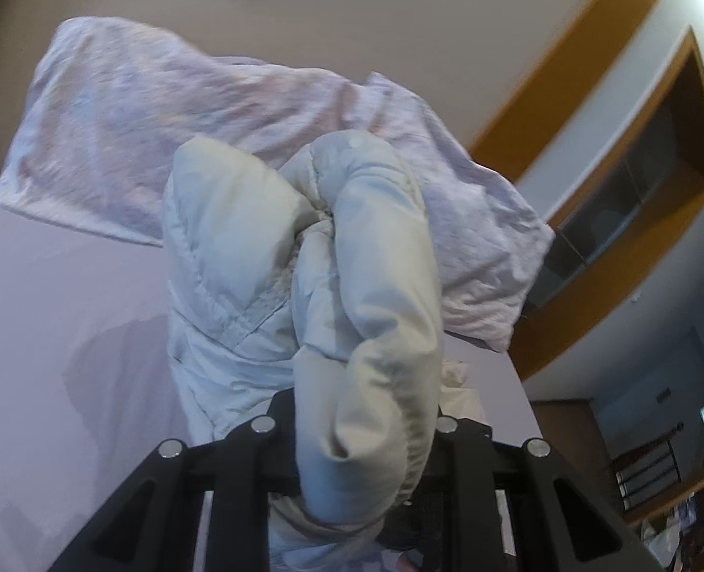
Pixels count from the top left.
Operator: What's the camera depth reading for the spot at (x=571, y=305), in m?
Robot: Looks like 1.430 m.
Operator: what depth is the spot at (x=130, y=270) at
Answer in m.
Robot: Its depth is about 0.343 m.
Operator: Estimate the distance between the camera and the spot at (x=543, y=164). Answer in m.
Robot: Maybe 0.622 m.
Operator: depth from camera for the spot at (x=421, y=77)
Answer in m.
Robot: Maybe 0.470 m.
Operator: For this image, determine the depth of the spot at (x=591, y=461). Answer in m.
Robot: Around 2.087 m.
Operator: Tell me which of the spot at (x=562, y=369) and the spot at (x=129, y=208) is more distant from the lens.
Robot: The spot at (x=562, y=369) is the farther one.
